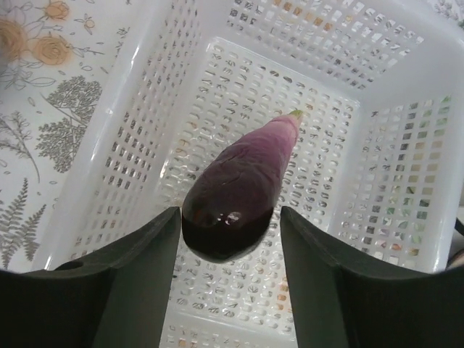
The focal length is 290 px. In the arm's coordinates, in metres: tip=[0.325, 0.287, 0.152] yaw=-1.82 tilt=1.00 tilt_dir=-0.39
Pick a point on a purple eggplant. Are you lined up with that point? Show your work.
Purple eggplant: at (229, 203)
Going straight down, the gripper lands at: (229, 213)
Offset right in the image ≈ -0.005 m
Offset up in the image ≈ 0.005 m
Image right, in the arm's axes = (cos(yaw), sin(yaw)) = (cos(-1.82), sin(-1.82)) = (-0.247, -0.969)
Image up, in the arm's axes = (-sin(yaw), cos(yaw)) = (0.969, -0.247)
Move = offset right × image right + offset up × image up = -0.005 × (-0.247, -0.969) + 0.005 × (0.969, -0.247) = (0.006, 0.004) m
Target = tip + move = (0.325, 0.287) + (0.006, 0.004) = (0.331, 0.291) m
Length of the move = √(0.006² + 0.004²) = 0.007 m
Lined up (within 0.02 m)? 0.007 < 0.02, so yes
